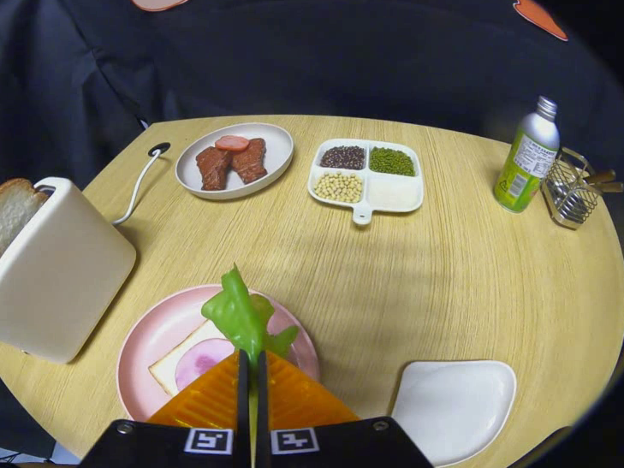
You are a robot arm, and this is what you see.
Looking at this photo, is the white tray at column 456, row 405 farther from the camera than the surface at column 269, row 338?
yes
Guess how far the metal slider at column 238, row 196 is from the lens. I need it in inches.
not in frame
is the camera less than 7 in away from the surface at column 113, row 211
no
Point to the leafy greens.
column 240, row 314
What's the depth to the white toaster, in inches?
7.7 in
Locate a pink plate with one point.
column 144, row 346
